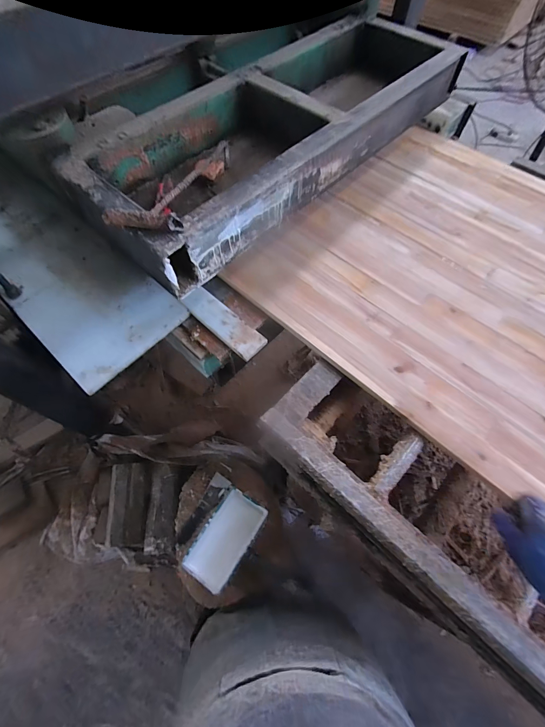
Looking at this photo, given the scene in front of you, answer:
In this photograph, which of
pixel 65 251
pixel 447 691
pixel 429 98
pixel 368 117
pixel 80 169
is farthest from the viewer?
pixel 447 691

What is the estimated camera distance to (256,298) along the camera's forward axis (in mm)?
698

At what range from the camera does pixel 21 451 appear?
1.375 m

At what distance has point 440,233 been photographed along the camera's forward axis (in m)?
0.827

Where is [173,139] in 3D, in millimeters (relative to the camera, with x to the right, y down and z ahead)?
(-221, -498, 715)

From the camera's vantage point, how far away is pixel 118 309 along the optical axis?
27.26 inches

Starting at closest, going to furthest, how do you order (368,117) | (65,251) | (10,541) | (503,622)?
(503,622) → (368,117) → (65,251) → (10,541)

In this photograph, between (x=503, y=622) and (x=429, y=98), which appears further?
(x=429, y=98)

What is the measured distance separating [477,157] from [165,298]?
3.564ft

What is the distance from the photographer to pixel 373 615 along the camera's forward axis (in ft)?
3.703

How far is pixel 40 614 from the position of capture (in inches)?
45.31

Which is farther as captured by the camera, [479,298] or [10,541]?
[10,541]

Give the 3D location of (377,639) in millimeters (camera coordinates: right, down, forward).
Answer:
(362, 952, 1111)

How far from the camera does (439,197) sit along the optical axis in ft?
2.918

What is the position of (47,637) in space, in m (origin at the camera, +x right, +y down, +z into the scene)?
(-0.784, 0.956, 1.121)

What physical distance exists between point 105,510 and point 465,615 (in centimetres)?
124.5

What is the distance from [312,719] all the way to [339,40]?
141.0cm

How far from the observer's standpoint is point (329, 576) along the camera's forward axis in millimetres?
1186

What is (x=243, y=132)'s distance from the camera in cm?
83.2

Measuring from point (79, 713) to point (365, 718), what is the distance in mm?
1322

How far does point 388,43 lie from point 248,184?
2.796ft

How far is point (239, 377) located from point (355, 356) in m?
1.024

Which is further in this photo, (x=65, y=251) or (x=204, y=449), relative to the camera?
(x=204, y=449)
